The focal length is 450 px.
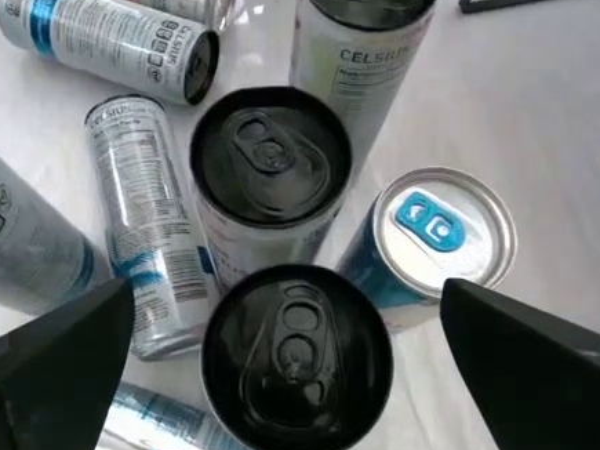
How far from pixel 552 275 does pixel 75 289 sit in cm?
29.9

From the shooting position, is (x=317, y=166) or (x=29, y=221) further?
(x=29, y=221)

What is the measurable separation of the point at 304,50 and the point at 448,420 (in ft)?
0.731

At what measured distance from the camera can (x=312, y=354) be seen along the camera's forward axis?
0.429 feet

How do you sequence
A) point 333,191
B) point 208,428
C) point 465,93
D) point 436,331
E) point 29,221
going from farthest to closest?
point 465,93, point 436,331, point 208,428, point 29,221, point 333,191

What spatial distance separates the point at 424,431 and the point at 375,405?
6.54 inches

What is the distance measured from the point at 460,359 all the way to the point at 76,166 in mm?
292

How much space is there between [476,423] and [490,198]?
0.163 m

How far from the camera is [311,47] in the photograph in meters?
0.191

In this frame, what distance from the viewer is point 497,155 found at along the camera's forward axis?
34.2 cm

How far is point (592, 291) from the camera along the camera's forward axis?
1.020 ft

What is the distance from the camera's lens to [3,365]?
5.9 centimetres

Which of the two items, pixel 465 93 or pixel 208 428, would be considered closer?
pixel 208 428

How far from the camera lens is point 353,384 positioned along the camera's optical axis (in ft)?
0.423

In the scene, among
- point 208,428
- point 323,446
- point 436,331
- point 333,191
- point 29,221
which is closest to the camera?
point 323,446

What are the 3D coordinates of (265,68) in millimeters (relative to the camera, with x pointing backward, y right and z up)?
(-353, -28, 124)

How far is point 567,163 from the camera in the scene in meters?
0.345

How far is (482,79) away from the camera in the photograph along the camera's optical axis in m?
0.366

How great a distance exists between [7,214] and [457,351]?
0.536 ft

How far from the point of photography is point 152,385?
0.857 feet

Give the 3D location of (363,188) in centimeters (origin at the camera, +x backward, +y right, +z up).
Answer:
(-32.3, 4.3, 2.6)

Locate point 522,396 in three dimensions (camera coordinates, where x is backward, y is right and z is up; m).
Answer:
(-0.087, 0.040, -0.032)
